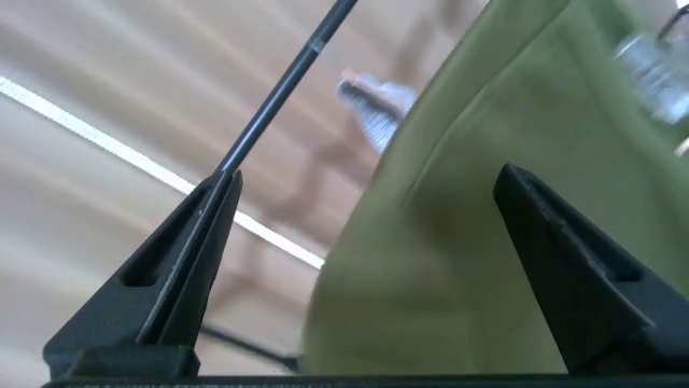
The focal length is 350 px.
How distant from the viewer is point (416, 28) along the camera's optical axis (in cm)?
78.6

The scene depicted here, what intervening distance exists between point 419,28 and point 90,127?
26.65 inches

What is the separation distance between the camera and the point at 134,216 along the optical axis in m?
0.63

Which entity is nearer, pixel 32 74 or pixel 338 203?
pixel 32 74

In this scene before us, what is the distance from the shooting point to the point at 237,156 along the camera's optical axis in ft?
1.46

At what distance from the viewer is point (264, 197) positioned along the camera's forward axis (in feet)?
2.40

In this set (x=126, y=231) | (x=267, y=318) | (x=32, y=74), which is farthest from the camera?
(x=267, y=318)

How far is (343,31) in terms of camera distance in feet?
2.38

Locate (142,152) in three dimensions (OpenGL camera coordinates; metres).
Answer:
(-0.355, 0.071, -0.604)

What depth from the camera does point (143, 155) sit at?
0.60 metres

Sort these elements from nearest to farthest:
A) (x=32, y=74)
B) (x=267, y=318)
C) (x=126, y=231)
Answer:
(x=32, y=74), (x=126, y=231), (x=267, y=318)

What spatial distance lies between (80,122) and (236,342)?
43.1 cm

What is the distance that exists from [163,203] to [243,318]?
12.20 inches

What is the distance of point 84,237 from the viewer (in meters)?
0.60

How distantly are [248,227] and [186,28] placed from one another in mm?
378

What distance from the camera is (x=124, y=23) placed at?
55.2 cm

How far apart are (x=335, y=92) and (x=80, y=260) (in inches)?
22.53

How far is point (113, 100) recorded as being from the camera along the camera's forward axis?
0.57m

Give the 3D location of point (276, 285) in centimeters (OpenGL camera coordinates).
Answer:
(-16.5, -21.6, -82.4)

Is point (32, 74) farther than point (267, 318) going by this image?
No

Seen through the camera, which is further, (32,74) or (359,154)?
(359,154)

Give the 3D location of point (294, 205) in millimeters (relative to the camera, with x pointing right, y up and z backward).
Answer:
(-117, -27, -795)

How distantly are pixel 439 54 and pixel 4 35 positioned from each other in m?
0.80
